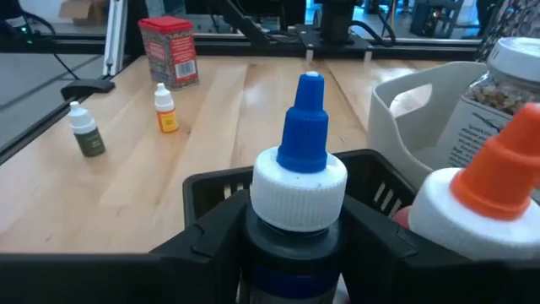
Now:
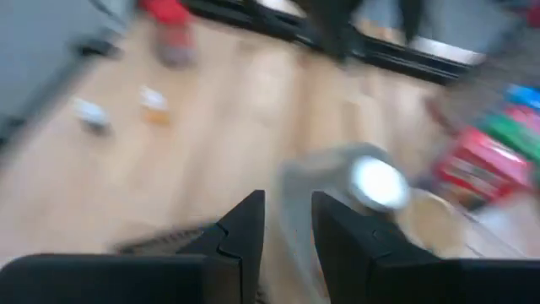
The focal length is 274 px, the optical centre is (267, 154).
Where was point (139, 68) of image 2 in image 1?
[141, 97]
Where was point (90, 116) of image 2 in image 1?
[82, 128]
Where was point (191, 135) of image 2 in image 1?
[218, 138]
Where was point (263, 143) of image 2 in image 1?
hidden
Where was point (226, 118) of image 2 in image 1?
[256, 118]
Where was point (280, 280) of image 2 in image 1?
hidden
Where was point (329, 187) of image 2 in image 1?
[423, 156]
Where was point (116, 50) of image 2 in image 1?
[113, 87]
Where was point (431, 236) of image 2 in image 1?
out of view
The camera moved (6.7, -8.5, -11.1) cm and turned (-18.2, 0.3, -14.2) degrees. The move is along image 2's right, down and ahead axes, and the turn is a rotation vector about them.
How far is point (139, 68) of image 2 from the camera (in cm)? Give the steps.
Same point in image 1: (141, 97)
Lens distortion: small
With the camera's turn undone = (141, 97) rotated by (18.2, -0.3, 14.2) degrees = (152, -40)
Disparity in y = -40 - 68 = -108 px
Pixels from centre = -40 - 154 = -194 px
Depth = (focal length * move down - pixels from centre * move ahead) / disparity = (274 * (-8.5) - (-194) * (-11.1)) / (-108) = (-2329 - 2153.4) / (-108) = -4482.4 / (-108) = 41.5 cm
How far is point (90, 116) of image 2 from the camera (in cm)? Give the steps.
Same point in image 1: (82, 128)
Lens distortion: small
With the camera's turn undone = (82, 128) rotated by (18.2, -0.3, 14.2) degrees = (83, -18)
Disparity in y = -18 - 116 = -134 px
Pixels from centre = -18 - 154 = -172 px
Depth = (focal length * move down - pixels from centre * move ahead) / disparity = (274 * (-8.5) - (-172) * (-11.1)) / (-134) = (-2329 - 1909.2) / (-134) = -4238.2 / (-134) = 31.6 cm
